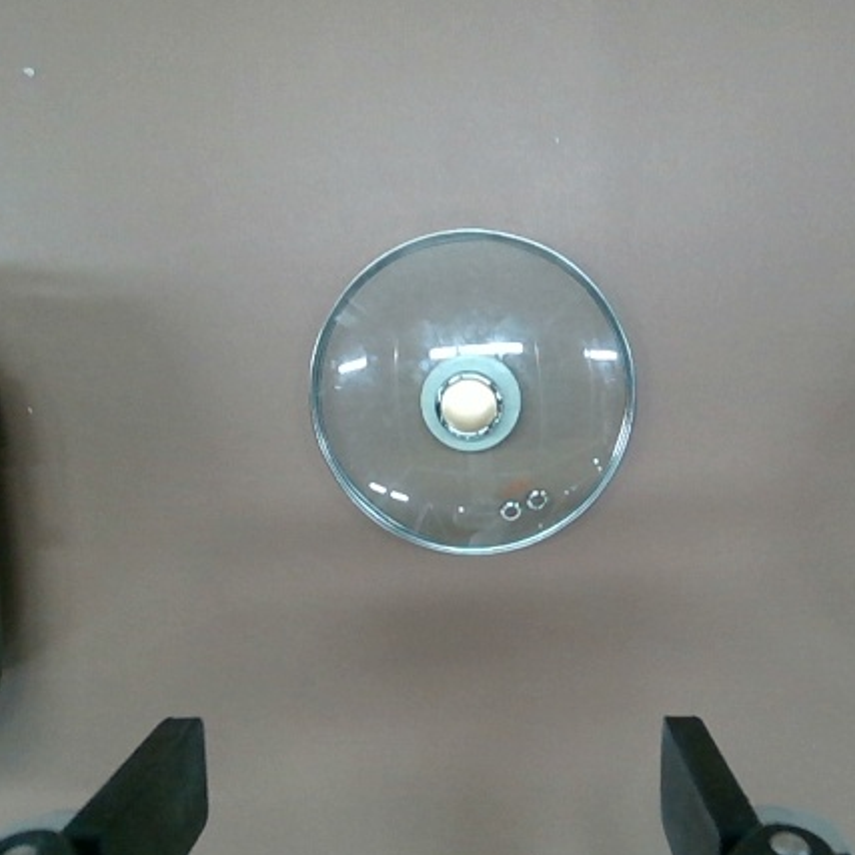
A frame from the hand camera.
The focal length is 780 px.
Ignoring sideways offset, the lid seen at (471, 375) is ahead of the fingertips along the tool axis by 38.2 cm.
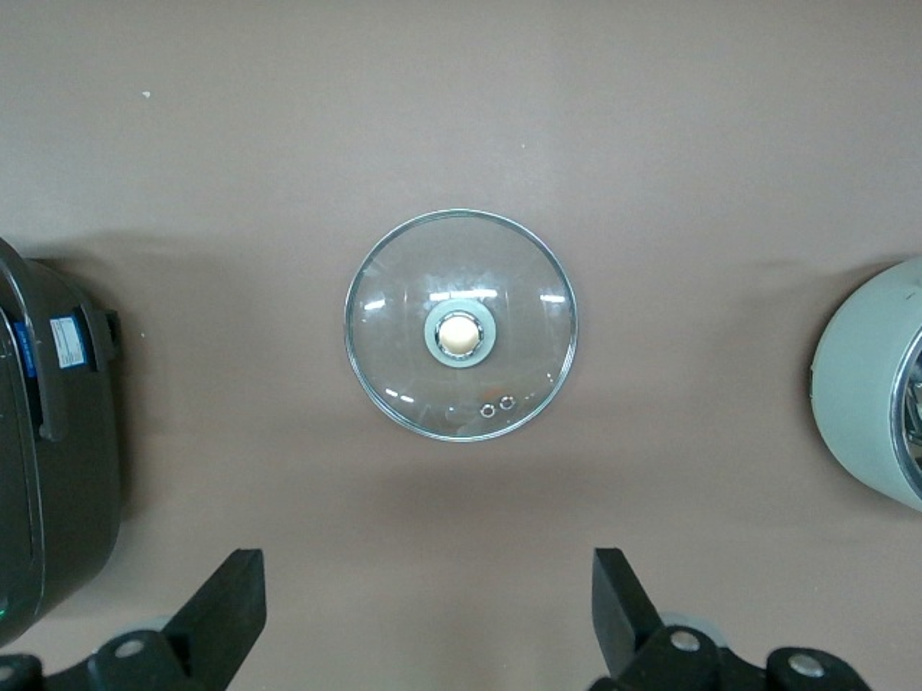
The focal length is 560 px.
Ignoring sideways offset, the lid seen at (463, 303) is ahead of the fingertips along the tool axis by 40.0 cm.
